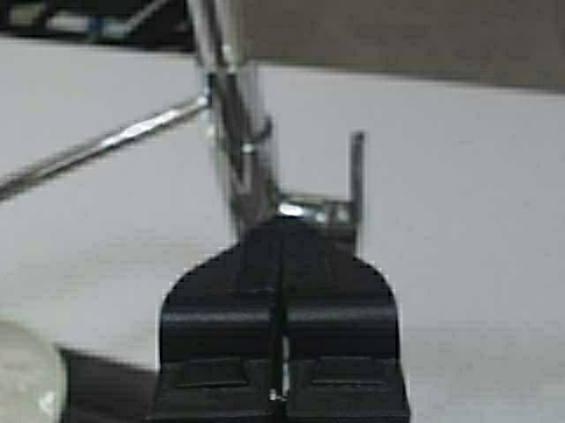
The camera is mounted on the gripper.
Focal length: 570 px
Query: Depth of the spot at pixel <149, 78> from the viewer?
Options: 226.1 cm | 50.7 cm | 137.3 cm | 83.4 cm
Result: 83.4 cm
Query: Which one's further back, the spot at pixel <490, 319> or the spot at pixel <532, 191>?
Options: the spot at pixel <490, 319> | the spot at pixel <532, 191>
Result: the spot at pixel <532, 191>
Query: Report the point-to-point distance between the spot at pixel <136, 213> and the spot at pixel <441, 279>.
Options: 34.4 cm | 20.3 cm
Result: 34.4 cm
